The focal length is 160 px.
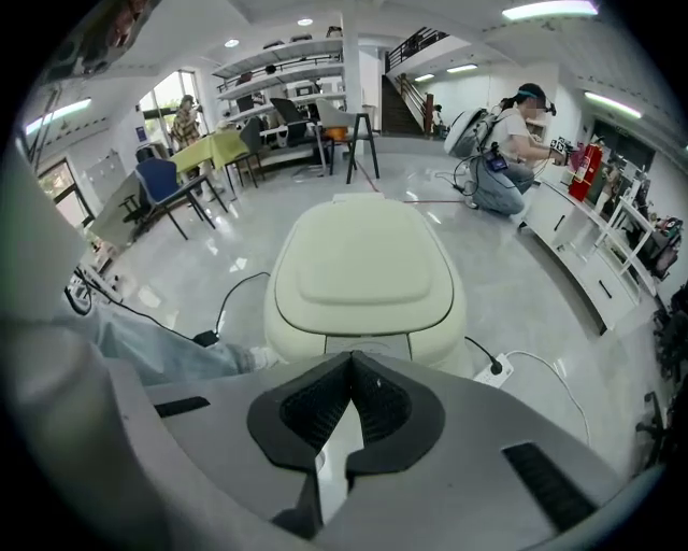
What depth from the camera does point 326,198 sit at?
48.94 inches

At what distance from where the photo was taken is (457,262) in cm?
70.7

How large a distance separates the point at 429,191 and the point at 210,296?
175.7cm

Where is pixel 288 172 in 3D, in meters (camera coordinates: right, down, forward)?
(-0.890, -1.461, 1.985)

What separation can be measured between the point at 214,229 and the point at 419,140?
11.776 feet

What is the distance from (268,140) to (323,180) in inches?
80.61

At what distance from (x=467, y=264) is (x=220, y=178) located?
3.018m

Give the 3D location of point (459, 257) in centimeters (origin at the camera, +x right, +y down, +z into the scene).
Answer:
(53.7, -9.3, 72.5)

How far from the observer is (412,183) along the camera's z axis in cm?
140.4

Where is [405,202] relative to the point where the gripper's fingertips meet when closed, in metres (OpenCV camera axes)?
(0.410, -0.602, 1.016)

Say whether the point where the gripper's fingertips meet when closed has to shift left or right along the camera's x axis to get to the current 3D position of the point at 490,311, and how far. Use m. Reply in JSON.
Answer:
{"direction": "right", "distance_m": 0.558}

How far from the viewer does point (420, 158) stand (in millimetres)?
2270

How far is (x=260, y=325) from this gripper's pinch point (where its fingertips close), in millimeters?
574

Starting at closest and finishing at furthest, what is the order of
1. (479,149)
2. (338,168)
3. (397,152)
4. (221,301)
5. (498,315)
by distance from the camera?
(498,315) → (221,301) → (479,149) → (338,168) → (397,152)

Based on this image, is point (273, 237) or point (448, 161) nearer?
point (273, 237)

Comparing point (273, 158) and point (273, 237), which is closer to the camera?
point (273, 237)

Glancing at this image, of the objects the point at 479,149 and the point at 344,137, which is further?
the point at 344,137

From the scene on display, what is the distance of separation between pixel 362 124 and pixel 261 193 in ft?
4.089

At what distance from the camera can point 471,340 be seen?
1.524ft

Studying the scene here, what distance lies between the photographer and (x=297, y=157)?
2.052 meters

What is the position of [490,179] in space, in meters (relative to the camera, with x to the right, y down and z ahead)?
(0.927, -0.649, 0.791)

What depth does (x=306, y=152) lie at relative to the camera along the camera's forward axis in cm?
210.8

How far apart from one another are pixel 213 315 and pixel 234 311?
0.392ft

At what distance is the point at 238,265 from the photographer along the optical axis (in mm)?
784

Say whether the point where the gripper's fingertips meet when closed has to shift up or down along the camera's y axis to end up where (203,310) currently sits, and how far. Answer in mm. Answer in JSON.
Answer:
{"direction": "down", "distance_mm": 107}

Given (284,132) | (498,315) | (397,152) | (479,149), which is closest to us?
(498,315)

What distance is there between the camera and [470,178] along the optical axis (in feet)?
5.383
